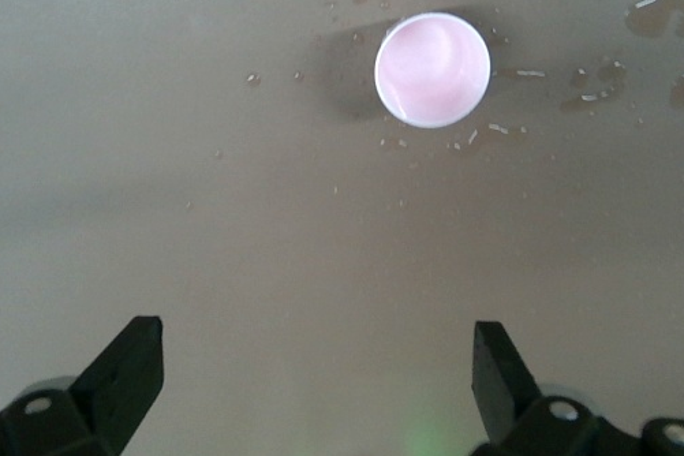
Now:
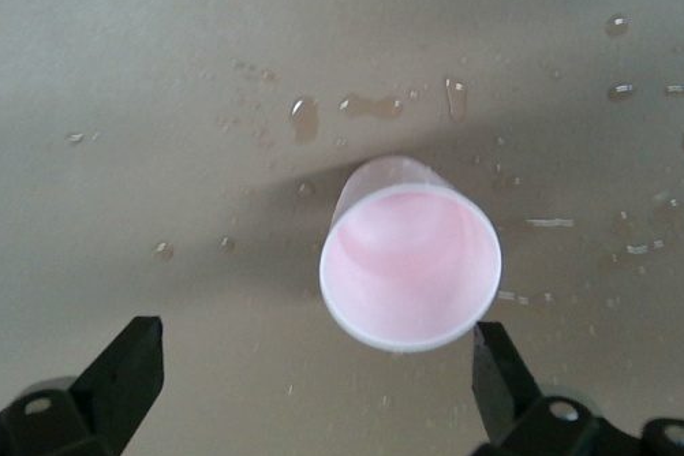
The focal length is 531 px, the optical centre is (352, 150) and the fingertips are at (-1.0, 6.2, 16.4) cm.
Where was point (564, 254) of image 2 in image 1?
[536, 98]
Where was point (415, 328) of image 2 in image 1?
[431, 117]
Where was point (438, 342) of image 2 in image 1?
[446, 122]
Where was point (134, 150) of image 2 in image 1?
[239, 3]
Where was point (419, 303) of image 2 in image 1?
[435, 106]
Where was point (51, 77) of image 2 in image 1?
out of view
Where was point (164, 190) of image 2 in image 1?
[257, 34]
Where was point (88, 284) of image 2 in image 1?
[197, 102]
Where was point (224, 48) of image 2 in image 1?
out of view
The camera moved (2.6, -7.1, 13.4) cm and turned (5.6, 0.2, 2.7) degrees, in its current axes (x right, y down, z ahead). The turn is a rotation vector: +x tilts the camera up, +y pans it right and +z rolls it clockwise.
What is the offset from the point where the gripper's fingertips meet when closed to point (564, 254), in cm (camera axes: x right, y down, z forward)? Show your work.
In image 1: (536, 98)
Lens distortion: small
With the camera's turn undone = (536, 98) rotated by (-5.6, -0.2, -2.7) degrees = (531, 142)
Shift in y = 142 - 254 = -112 px
Pixels from centre = 142 - 150 = -8 px
Depth = (focal length * move down - pixels from centre * move ahead) / shift = (531 * (-7.1) - (-8) * 13.4) / (-112) = (-3770.1 - (-107.2)) / (-112) = -3662.9 / (-112) = 32.7 cm
Right of the camera = (x - centre x) * depth / focal length = (564 - 352) * 32.7 / 531 = 13.1 cm
Down from the camera = (y - centre y) * depth / focal length = (254 - 150) * 32.7 / 531 = 6.4 cm
Offset = (right, down, depth) - fingertips = (13.1, 6.4, 32.7) - (-1.0, 6.2, 16.4) = (14.1, 0.2, 16.3) cm
Would closing now pinch that exact spot? no
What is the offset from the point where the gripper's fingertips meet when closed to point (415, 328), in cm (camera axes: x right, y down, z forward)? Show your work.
In image 1: (431, 117)
Lens distortion: small
With the camera's turn undone = (431, 117) rotated by (-5.6, -0.2, -2.7) degrees = (429, 165)
Shift in y = 165 - 328 = -163 px
Pixels from centre = 165 - 150 = 15 px
Depth = (focal length * move down - pixels from centre * move ahead) / shift = (531 * (-7.1) - 15 * 13.4) / (-163) = (-3770.1 - 201) / (-163) = -3971.1 / (-163) = 24.4 cm
Right of the camera = (x - centre x) * depth / focal length = (415 - 352) * 24.4 / 531 = 2.9 cm
Down from the camera = (y - centre y) * depth / focal length = (328 - 150) * 24.4 / 531 = 8.2 cm
Offset = (right, down, depth) - fingertips = (2.9, 8.2, 24.4) - (-1.0, 6.2, 16.4) = (3.9, 2.0, 8.0) cm
Would closing now pinch that exact spot? no
